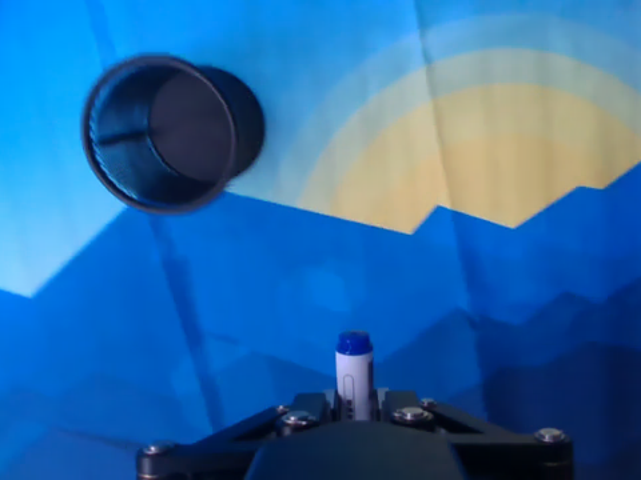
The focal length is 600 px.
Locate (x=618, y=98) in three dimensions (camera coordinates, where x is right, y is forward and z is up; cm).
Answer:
(20.8, 40.7, 9.9)

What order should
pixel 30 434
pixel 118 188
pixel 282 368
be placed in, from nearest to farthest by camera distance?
1. pixel 118 188
2. pixel 282 368
3. pixel 30 434

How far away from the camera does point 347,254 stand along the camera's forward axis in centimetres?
45.0

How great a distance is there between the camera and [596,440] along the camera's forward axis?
0.466m

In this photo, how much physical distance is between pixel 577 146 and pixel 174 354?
340 mm

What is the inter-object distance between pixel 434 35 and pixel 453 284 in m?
0.180

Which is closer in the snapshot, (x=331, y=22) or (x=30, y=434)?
(x=331, y=22)

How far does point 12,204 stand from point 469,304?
347 mm

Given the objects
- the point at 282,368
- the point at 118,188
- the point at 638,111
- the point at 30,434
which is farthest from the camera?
the point at 30,434

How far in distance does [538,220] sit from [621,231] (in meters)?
0.061

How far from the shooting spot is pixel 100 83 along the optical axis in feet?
1.155

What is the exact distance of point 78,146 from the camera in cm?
45.0

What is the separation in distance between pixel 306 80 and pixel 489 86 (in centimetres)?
12.8

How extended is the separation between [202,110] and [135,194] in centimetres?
9.4

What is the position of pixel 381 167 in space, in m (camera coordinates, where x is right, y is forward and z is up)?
(0.044, 0.433, 0.053)

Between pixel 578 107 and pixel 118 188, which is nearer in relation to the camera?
pixel 118 188

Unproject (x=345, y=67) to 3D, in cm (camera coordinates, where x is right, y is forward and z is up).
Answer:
(1.7, 41.9, 12.0)

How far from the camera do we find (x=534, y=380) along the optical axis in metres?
0.460

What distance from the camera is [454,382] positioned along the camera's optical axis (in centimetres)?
46.6

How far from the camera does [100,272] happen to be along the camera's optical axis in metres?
0.471

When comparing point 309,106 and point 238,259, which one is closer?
point 309,106

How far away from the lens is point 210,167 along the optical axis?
0.439 meters

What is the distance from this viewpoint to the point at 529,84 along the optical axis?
41.1cm
